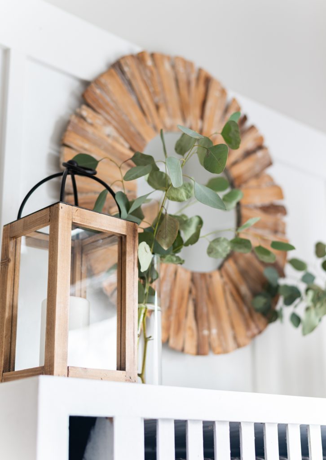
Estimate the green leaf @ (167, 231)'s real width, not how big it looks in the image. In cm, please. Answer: Around 3.3 cm across.
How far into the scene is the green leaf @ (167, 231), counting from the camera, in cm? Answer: 142.1 cm.
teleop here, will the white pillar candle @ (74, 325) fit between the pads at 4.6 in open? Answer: yes
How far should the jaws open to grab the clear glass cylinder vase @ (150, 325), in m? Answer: I'd estimate 0.039 m.
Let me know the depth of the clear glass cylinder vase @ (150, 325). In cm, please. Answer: 145.7 cm from the camera.
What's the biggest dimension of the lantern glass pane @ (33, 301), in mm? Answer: Estimated 219 mm.
